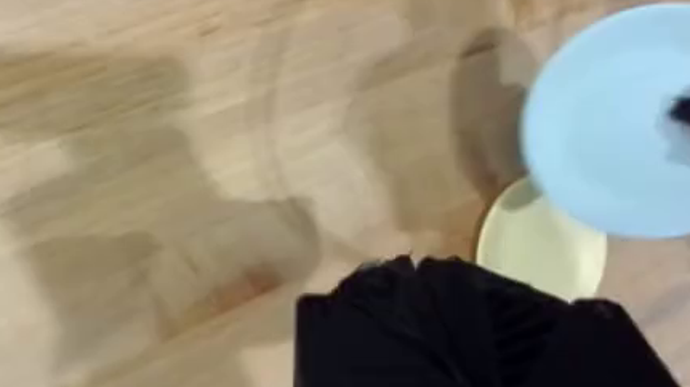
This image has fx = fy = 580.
### Is the spot at (55, 256) less than 50 centimeters out from the lens? True or false?
true

### what's the real distance the spot at (100, 267) to the spot at (165, 178)
Reply in plain English.
About 5.7 centimeters.

### Looking at this photo, what's the depth of the spot at (104, 314)? Reply in plain English.
It's about 28.7 centimeters away.

